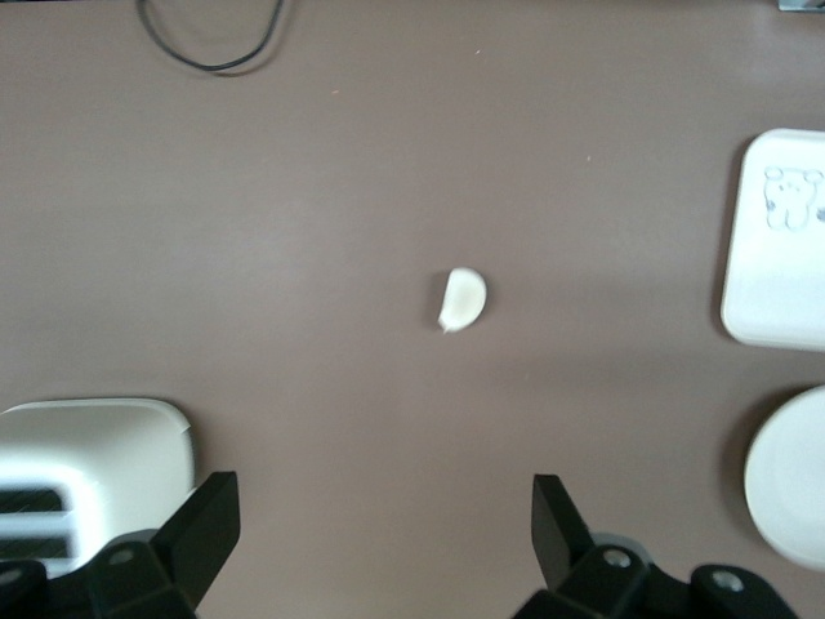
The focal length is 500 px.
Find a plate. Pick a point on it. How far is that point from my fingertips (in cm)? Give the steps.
Where the fingertips would meet: at (385, 504), depth ≈ 16.4 cm
Plate: at (794, 477), depth ≈ 55.0 cm
Forward = object depth - fingertip depth = 55.0 - 16.4 = 38.6 cm
Right of the fingertips ≈ 43.0 cm
Down from the fingertips ≈ 11.8 cm
Distance = √(forward² + right² + down²) = √(38.6² + 43.0² + 11.8²) = 59.0 cm
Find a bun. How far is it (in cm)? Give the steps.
Position in the image: (462, 298)
Opposite edges: (457, 330), (471, 270)
Size in pixels = √((471 - 457)² + (330 - 270)²) = 62 px
Actual size ≈ 6.6 cm
Depth = focal length · actual size / size in pixels = 500 · 6.6 / 62 = 53.2 cm
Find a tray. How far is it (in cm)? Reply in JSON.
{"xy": [781, 237], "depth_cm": 52.6}
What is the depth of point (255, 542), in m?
0.57
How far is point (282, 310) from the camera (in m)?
0.55
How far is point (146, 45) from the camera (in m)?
0.53
